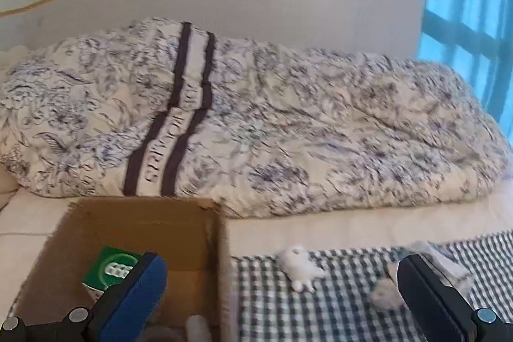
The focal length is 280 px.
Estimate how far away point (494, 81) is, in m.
1.35
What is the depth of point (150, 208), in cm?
34.5
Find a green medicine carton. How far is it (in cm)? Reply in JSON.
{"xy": [113, 265], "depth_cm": 31.6}
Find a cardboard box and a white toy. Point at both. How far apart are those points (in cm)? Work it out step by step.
Cardboard box: pixel (184, 230), depth ≈ 37.0 cm
White toy: pixel (296, 263), depth ≈ 41.2 cm
Gap in the image plane ≈ 16.7 cm
Depth gap = 41.2 - 37.0 = 4.2 cm
Total distance = √(gap in the image plane² + depth gap²) = √(16.7² + 4.2²) = 17.2 cm
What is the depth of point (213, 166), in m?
0.57
